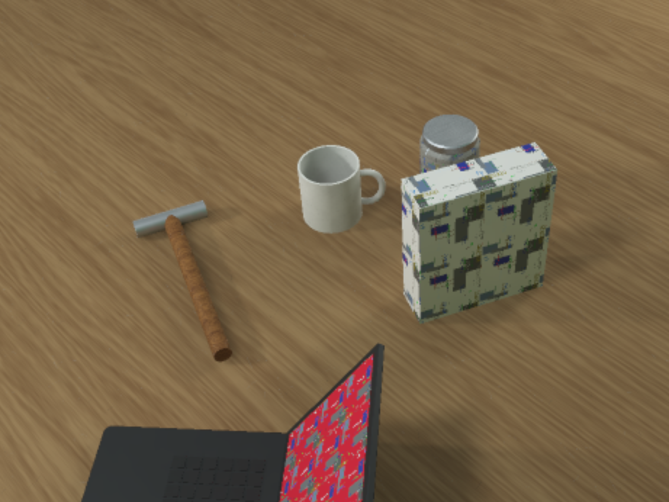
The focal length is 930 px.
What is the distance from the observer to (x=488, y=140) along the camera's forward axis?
1.516m

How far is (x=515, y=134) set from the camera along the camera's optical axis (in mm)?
1522

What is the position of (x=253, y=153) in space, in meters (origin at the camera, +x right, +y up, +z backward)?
(-0.135, 0.163, -1.533)

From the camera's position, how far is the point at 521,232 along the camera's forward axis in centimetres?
119.1

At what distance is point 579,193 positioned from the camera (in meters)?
1.411

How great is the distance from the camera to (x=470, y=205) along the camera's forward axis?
112.5cm

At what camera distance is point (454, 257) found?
1.180m

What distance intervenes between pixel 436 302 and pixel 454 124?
26.8cm

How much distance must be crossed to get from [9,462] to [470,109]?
916 mm

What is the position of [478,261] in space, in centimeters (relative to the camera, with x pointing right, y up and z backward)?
(18.6, -1.4, -120.1)

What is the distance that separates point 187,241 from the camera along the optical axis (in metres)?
1.366

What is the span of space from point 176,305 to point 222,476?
29.8 cm

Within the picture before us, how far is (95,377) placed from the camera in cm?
122.1

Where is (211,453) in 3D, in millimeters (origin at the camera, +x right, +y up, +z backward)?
(-147, -242, -1113)

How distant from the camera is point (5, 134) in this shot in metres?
1.615
